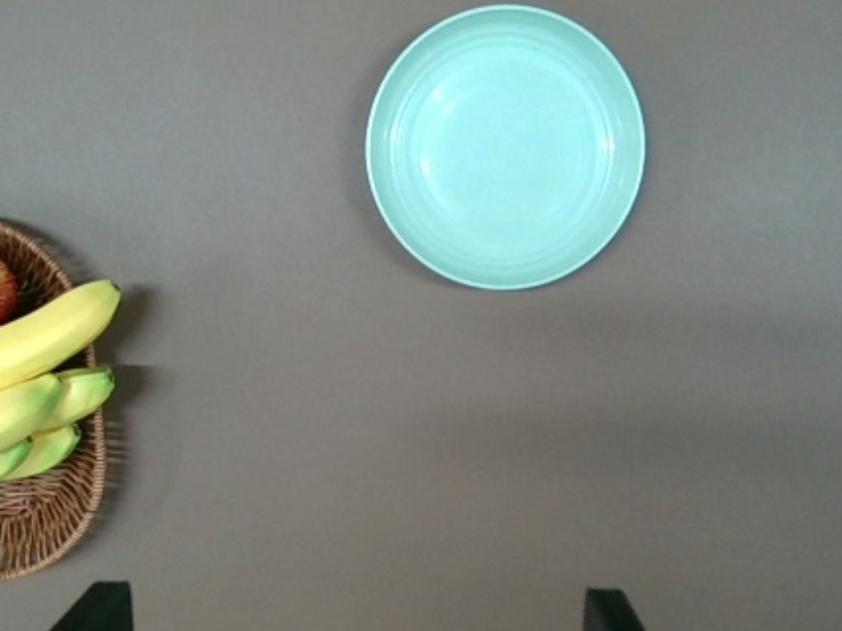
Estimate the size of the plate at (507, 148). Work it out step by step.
Real size ≈ 19.9 cm
Opposite edges: (505, 4), (505, 290)
Size in pixels = 290 - 4 = 286 px
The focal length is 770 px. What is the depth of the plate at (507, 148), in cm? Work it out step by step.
Distance from the camera = focal length × real size / size in pixels = 770 × 19.9 / 286 = 53.6 cm
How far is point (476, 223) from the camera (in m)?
0.569
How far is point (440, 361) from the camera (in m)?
0.588
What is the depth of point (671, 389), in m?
0.593
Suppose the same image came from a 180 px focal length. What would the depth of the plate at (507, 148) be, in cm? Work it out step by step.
Distance from the camera = focal length × real size / size in pixels = 180 × 19.9 / 286 = 12.5 cm
